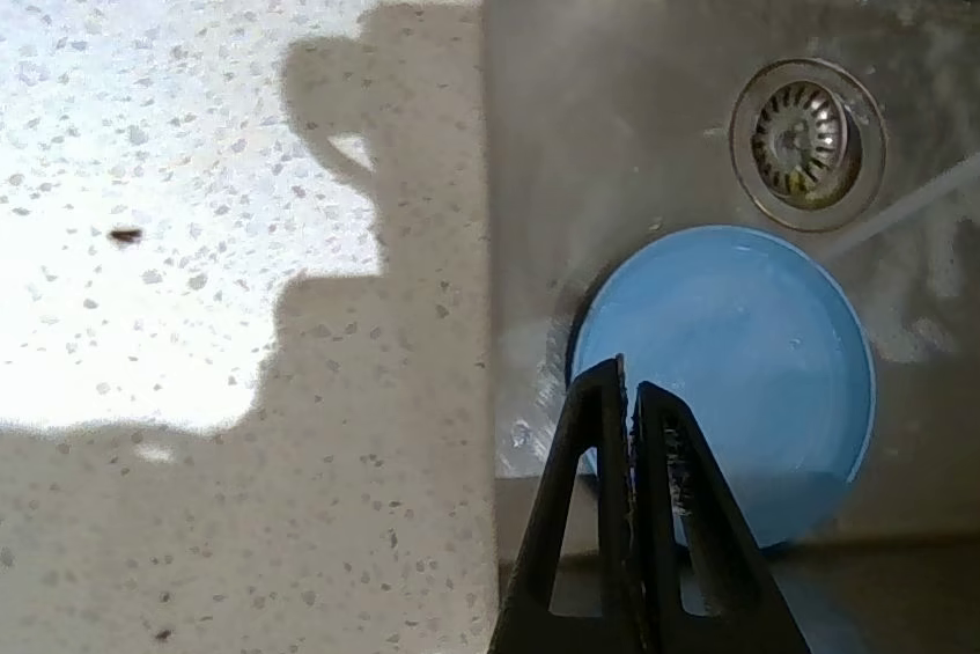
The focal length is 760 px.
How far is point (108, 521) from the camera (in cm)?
20.9
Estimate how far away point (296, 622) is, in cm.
22.0
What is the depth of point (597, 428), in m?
0.116
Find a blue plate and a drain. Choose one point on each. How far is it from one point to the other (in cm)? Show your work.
Blue plate: pixel (723, 314), depth ≈ 47.2 cm
Drain: pixel (805, 119), depth ≈ 51.3 cm
Gap across the image ≈ 15.5 cm
Depth gap = 51.3 - 47.2 = 4.1 cm
Total distance = √(gap across the image² + depth gap²) = √(15.5² + 4.1²) = 16.0 cm
